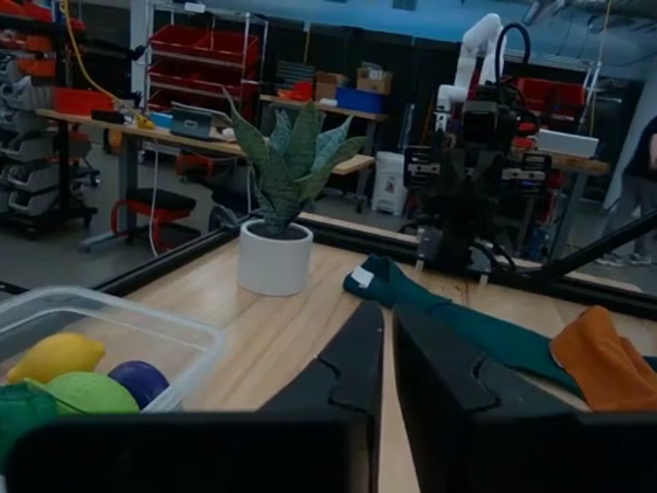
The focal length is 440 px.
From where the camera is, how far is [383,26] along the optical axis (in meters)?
4.72

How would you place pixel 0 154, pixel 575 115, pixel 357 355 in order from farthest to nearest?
pixel 575 115 → pixel 0 154 → pixel 357 355

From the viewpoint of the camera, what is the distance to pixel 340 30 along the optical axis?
190.08 inches

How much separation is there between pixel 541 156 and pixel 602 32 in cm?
547.6

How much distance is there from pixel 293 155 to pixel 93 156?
164.44 inches

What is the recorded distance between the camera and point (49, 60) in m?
2.73

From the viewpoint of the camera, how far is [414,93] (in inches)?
186.53

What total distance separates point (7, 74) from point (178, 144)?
1216mm

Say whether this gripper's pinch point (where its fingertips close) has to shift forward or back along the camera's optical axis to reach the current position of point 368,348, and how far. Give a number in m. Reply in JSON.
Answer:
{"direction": "back", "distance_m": 0.030}

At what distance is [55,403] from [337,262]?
1.626ft

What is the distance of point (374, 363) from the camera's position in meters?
0.07

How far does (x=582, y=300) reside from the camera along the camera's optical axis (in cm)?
71.3

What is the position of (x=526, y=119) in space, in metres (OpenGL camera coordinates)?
(0.273, 0.174, -0.598)

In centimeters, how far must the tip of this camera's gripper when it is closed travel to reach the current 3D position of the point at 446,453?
4.3

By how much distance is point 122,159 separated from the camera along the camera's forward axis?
2945 mm

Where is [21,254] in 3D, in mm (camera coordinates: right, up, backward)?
(-1849, -46, -2731)

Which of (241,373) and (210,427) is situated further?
(241,373)

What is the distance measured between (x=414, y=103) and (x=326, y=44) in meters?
1.17

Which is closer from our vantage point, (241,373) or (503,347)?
(241,373)

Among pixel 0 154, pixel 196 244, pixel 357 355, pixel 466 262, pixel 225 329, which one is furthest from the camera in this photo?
pixel 0 154

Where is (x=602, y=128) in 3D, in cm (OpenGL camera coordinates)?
(313.6, 135.3, -490.1)

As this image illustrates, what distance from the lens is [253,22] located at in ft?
16.33

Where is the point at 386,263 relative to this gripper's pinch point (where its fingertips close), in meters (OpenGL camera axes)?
(0.069, -0.005, -0.526)

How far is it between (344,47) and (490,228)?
4626 mm

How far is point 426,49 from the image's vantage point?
4622 mm

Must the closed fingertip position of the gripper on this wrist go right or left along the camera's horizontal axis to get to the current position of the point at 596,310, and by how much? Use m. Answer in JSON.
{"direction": "right", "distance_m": 0.309}

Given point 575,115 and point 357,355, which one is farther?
point 575,115
